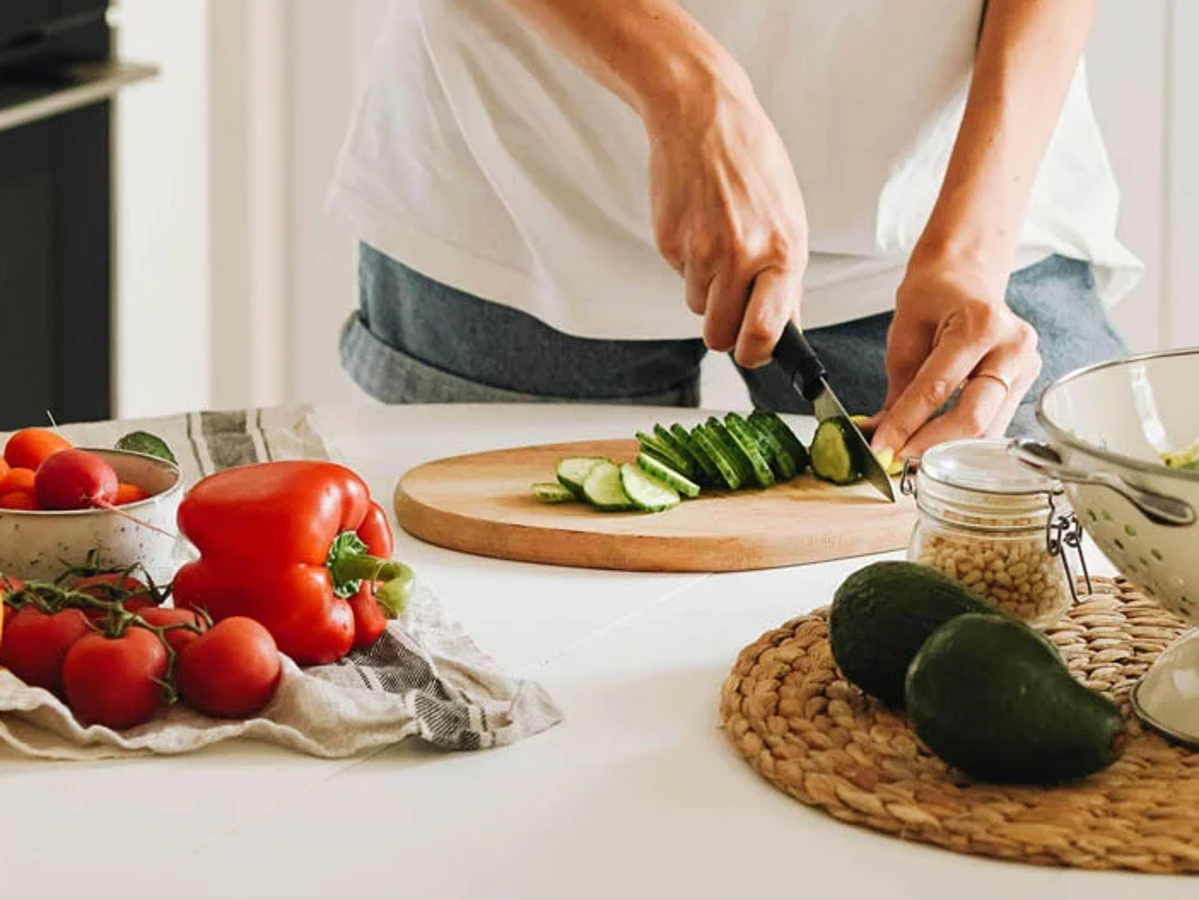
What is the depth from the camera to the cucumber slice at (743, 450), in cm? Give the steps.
Edges: (722, 418), (770, 487)
Physical span parallel to the image plane ≈ 4.5 cm
Span in the image = √((770 − 722)² + (487 − 418)²) = 84 px
Focal length ≈ 3800 px
Depth = focal length × physical span / span in the image = 3800 × 4.5 / 84 = 203.6 cm
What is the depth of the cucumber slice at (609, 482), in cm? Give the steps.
Edges: (607, 460), (607, 511)
Physical span parallel to the image plane ≈ 2.7 cm
Span in the image = 511 − 460 = 51 px
Depth = focal length × physical span / span in the image = 3800 × 2.7 / 51 = 201.2 cm
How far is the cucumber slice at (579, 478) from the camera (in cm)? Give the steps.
Edges: (557, 465), (610, 465)
Physical span parallel to the image plane ≈ 2.8 cm
Span in the image = 610 − 557 = 53 px
Depth = focal length × physical span / span in the image = 3800 × 2.8 / 53 = 200.8 cm
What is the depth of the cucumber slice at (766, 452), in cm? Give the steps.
Edges: (735, 412), (786, 481)
Physical span parallel to the image plane ≈ 4.6 cm
Span in the image = √((786 − 735)² + (481 − 412)²) = 86 px
Depth = focal length × physical span / span in the image = 3800 × 4.6 / 86 = 203.3 cm
